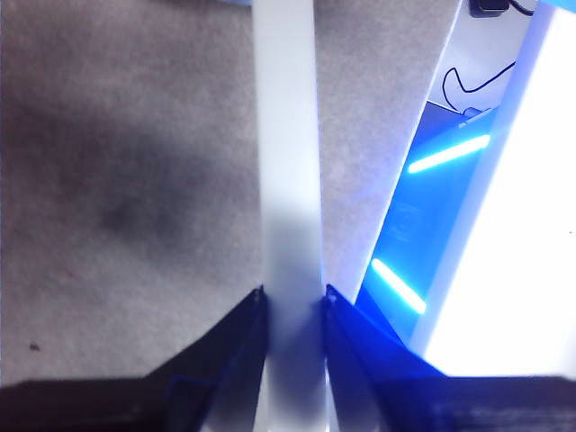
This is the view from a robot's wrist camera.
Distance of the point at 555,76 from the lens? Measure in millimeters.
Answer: approx. 255 mm
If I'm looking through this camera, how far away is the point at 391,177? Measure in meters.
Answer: approx. 0.229 m
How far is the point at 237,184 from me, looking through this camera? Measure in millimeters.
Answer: approx. 220 mm
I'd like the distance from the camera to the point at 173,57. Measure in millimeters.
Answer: approx. 213 mm
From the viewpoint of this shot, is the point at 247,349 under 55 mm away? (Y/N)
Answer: N
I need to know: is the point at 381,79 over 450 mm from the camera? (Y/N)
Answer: N
